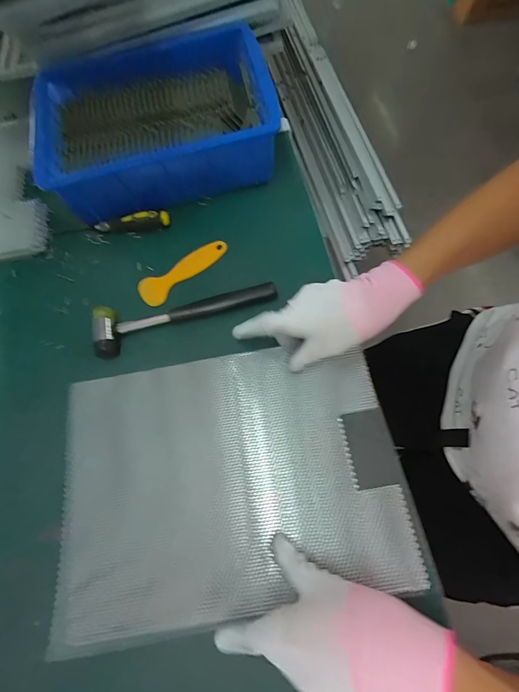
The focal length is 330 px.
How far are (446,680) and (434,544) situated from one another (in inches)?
10.02

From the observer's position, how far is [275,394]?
36.9cm

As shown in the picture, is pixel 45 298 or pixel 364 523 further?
pixel 45 298

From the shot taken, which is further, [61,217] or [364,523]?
[61,217]

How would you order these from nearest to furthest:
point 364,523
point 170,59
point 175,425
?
point 364,523, point 175,425, point 170,59

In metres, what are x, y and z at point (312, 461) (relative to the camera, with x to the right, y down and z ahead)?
(0.055, 0.119, 0.345)

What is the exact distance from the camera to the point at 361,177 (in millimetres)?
610

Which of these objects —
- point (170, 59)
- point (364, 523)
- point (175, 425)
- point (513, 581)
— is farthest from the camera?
point (170, 59)

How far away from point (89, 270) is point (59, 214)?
107 millimetres

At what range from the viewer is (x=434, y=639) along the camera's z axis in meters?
0.240

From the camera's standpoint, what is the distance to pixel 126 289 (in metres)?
0.422

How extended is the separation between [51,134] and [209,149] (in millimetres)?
205

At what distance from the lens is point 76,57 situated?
0.450 m

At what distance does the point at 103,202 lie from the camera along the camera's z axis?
16.69 inches

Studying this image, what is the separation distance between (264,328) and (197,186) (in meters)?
0.228

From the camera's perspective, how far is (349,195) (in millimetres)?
615

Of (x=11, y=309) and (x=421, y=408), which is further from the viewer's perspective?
(x=421, y=408)

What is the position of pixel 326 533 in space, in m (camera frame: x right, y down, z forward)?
(0.064, 0.178, 0.316)

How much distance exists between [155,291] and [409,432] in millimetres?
394

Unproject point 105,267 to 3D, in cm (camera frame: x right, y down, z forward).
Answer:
(-20.0, -10.2, 43.3)

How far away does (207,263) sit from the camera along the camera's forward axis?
43.1 centimetres

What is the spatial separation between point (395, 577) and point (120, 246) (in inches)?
18.91

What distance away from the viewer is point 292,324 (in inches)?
12.83
